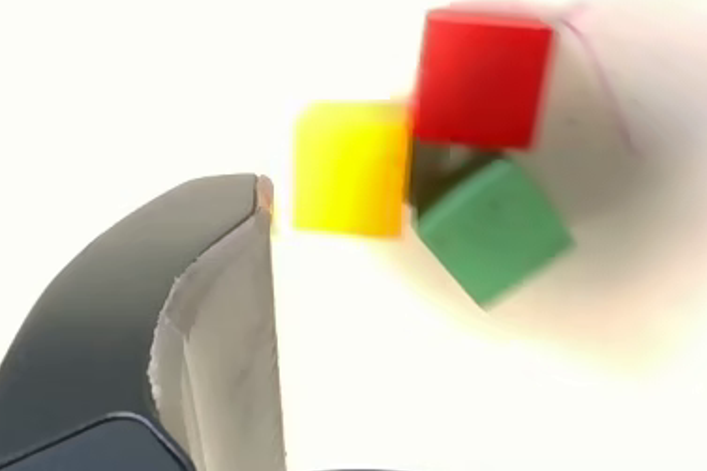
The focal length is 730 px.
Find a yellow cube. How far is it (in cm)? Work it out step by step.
Pixel: (347, 169)
Opposite edges: (292, 166), (410, 169)
Span in the image = √((410 − 292)² + (169 − 166)²) = 118 px
Physical span ≈ 4.1 cm
Distance = focal length × physical span ÷ span in the image = 730 × 4.1 ÷ 118 = 25.4 cm
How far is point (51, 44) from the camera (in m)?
0.298
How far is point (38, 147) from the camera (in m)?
0.317
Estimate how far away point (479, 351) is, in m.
0.315
